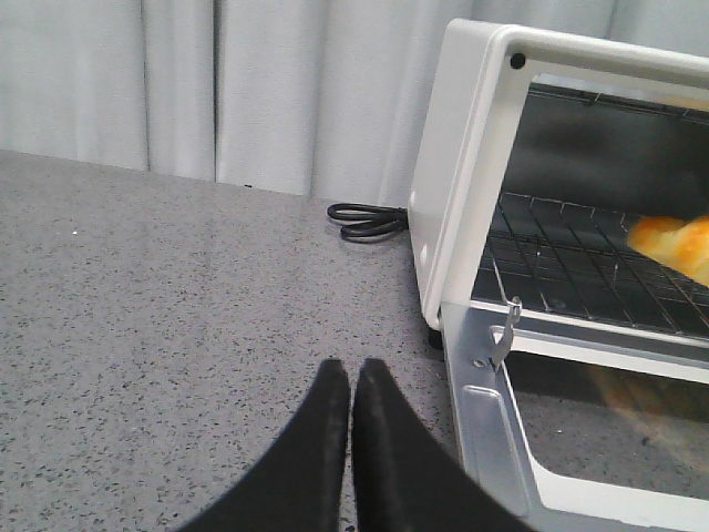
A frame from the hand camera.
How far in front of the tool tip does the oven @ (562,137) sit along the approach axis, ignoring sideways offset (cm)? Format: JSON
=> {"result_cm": 39.6}
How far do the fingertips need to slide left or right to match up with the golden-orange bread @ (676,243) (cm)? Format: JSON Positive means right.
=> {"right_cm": 20.3}
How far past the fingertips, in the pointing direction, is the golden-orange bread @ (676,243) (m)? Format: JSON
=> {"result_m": 0.221}
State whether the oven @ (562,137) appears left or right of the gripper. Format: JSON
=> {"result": "right"}
